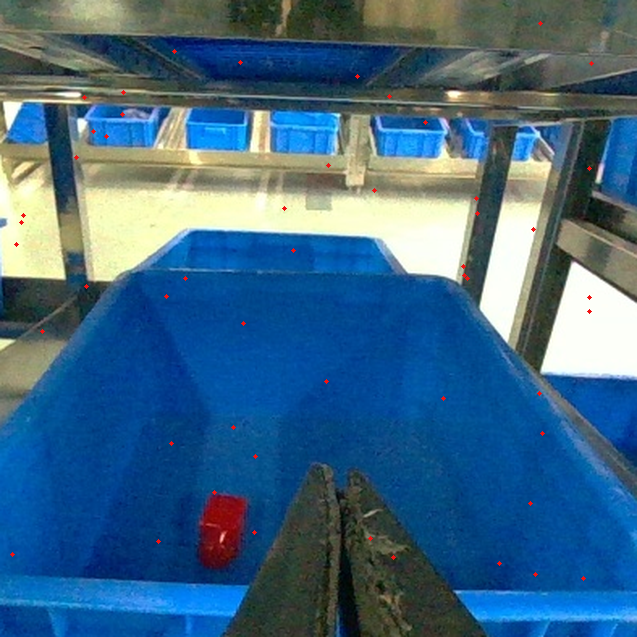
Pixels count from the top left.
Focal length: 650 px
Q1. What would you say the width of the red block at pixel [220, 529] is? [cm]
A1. 3.4cm.

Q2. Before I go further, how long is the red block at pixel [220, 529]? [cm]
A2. 5.7cm.

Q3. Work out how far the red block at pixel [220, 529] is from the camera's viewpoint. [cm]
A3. 47.5cm.

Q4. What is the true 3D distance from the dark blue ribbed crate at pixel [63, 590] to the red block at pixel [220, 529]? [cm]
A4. 23.2cm.

